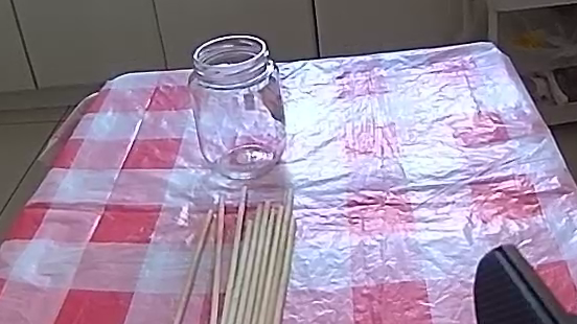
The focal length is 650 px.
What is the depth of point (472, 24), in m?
1.32
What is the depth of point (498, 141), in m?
0.57
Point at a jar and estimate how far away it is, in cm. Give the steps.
Position in the image: (235, 79)
Opposite edges: (228, 37), (248, 179)
Size in the image = √((248 - 228)² + (179 - 37)²) = 143 px
Real size ≈ 13.4 cm
Distance = focal length · real size / size in the image = 650 · 13.4 / 143 = 60.9 cm
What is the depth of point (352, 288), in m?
0.45
